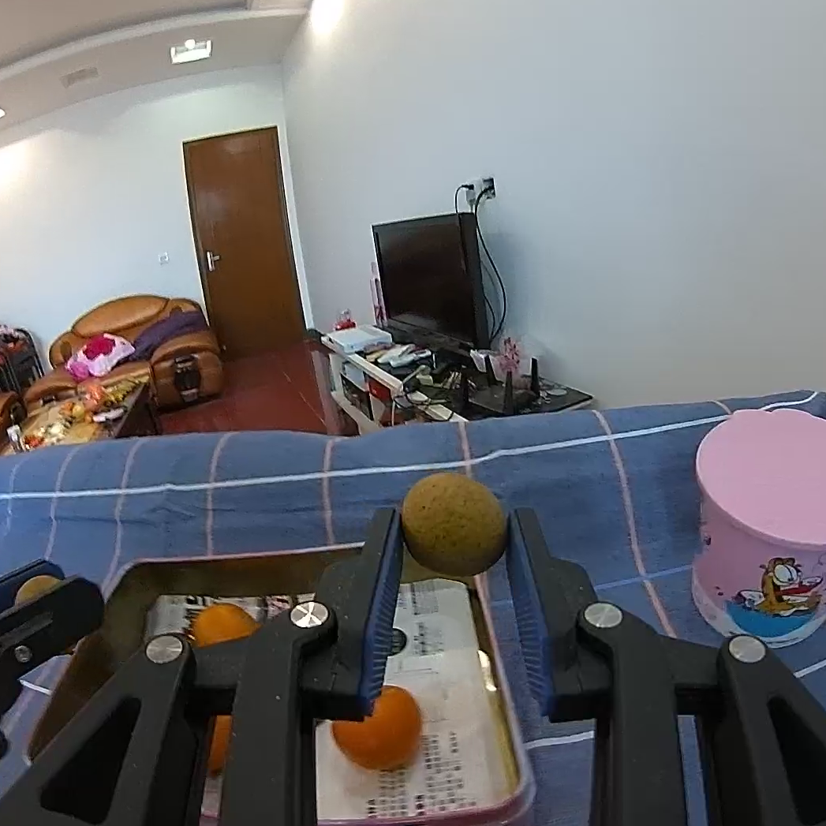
Of the pink tin at (797, 495) and the round brownish-green fruit at (454, 521), the one nearer the lens is the round brownish-green fruit.
